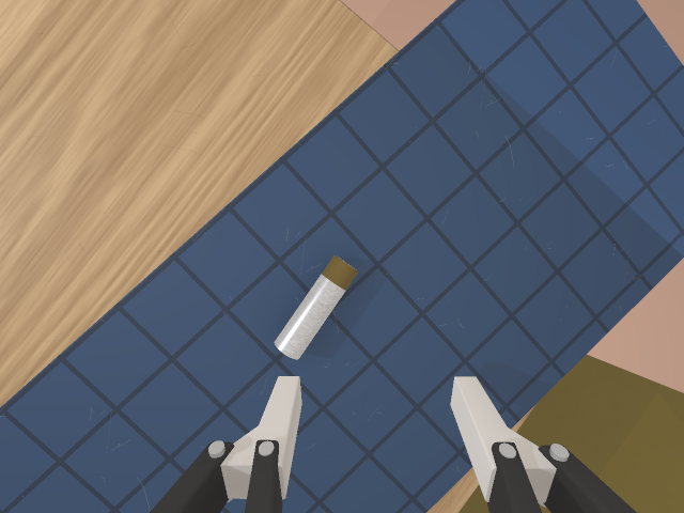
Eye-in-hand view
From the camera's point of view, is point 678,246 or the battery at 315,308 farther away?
point 678,246

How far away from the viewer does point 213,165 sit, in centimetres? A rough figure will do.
20 cm

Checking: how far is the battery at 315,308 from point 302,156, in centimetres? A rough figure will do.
9 cm

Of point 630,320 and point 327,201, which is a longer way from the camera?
point 630,320

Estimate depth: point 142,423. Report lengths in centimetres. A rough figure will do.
20 cm

